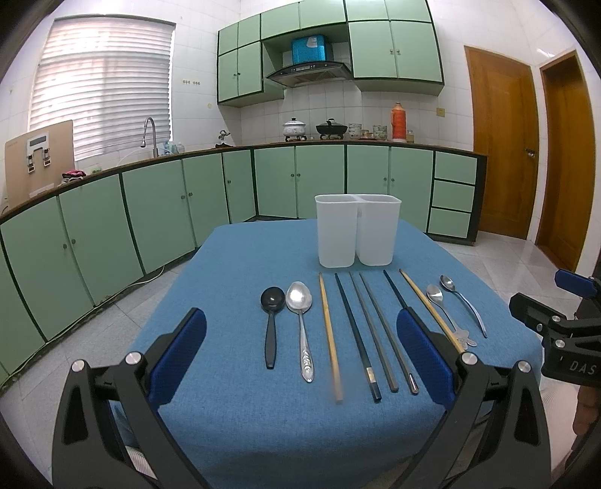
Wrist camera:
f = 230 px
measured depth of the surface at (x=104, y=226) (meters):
0.969
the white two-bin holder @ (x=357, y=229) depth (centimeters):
40.2
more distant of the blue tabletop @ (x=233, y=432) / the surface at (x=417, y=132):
surface at (x=417, y=132)
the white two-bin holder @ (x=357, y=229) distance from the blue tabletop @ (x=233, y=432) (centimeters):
35.7
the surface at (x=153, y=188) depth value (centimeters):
123.2
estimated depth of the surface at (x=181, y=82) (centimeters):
165.0
